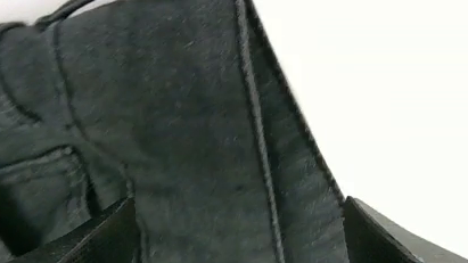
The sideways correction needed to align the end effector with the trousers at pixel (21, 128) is 70 mm to the left.
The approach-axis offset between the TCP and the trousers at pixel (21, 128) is 17 mm.
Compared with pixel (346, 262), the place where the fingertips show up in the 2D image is higher.
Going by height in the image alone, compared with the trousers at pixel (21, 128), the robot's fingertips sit lower.
